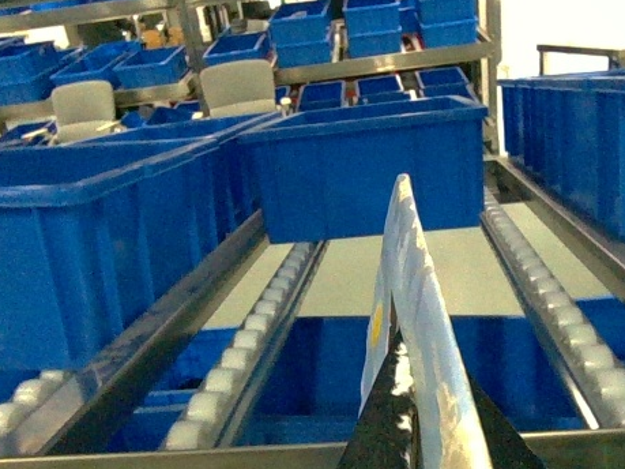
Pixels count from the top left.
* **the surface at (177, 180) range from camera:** 67 cm.
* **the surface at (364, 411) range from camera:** 7 cm.
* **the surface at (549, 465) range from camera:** 29 cm.
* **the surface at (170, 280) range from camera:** 64 cm.
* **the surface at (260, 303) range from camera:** 61 cm.
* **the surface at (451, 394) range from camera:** 8 cm.
